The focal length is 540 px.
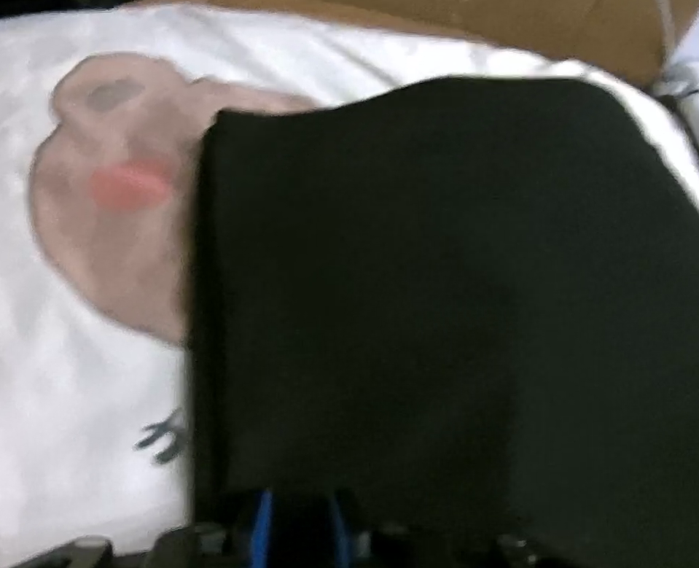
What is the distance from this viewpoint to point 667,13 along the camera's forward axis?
0.41m

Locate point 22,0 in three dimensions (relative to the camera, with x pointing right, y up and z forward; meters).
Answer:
(-0.200, 0.195, 0.267)

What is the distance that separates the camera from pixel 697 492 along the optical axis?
0.594 feet

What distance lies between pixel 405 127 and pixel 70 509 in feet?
0.64

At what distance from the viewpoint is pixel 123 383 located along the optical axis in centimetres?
16.1

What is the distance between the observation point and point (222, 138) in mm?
217

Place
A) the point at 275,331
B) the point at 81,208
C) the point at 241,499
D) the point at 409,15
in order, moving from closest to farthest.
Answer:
the point at 241,499 < the point at 275,331 < the point at 81,208 < the point at 409,15

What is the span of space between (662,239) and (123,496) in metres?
0.25

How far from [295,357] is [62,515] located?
8.8 centimetres

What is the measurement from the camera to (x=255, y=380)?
161 millimetres

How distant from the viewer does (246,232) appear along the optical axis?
192 millimetres

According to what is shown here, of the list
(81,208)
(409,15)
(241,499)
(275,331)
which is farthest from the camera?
(409,15)

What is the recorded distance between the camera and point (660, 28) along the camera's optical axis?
42.5 cm

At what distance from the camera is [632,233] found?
227 millimetres

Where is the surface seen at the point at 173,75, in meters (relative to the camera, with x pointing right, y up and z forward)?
(-0.090, 0.115, 0.264)

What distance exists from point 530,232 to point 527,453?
9.1cm

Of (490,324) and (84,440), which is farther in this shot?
(490,324)

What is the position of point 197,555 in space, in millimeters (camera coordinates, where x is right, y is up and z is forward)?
(-28, -50, 89)

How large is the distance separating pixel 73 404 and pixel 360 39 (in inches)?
11.58

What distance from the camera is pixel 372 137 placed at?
0.740 feet

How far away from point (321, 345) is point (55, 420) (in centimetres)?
8.9

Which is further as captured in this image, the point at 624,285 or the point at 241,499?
the point at 624,285

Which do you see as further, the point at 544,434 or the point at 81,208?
the point at 81,208
